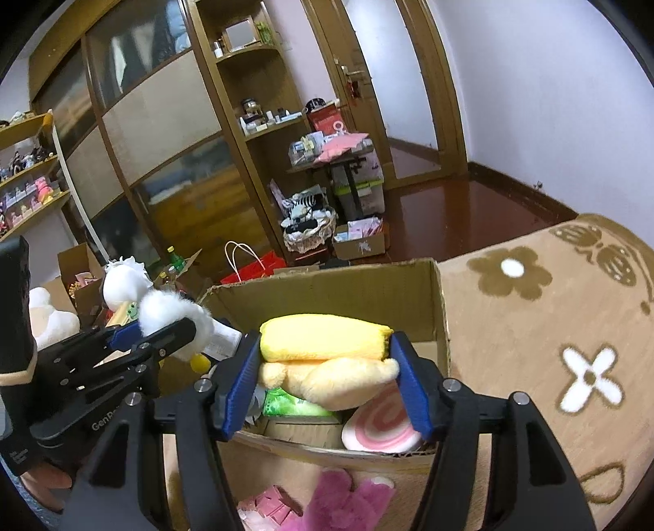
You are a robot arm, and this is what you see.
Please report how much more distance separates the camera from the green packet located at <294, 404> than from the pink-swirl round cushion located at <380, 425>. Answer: 0.060 m
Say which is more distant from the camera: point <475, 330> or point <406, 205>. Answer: point <406, 205>
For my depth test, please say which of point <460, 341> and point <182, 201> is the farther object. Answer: point <182, 201>
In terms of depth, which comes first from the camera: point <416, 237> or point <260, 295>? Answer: point <260, 295>
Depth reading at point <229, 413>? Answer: 0.063 m
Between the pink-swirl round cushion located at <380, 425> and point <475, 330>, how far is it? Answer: 0.153 m
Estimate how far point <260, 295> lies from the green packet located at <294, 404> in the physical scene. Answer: 0.114 m
